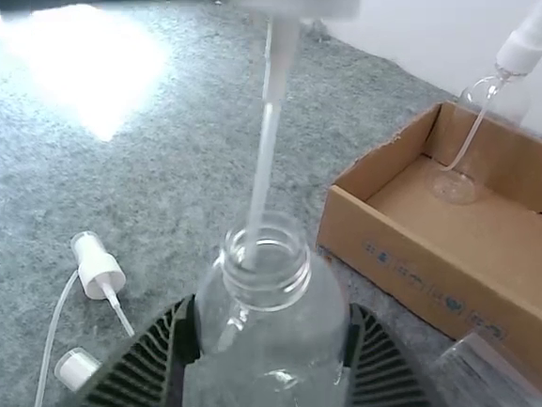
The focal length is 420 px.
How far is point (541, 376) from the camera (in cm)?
22.3
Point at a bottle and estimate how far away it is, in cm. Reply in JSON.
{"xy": [271, 321], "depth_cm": 10.4}
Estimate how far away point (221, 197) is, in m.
0.297
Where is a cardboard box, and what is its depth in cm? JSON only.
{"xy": [493, 251], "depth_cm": 28.4}
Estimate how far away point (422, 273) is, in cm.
22.9
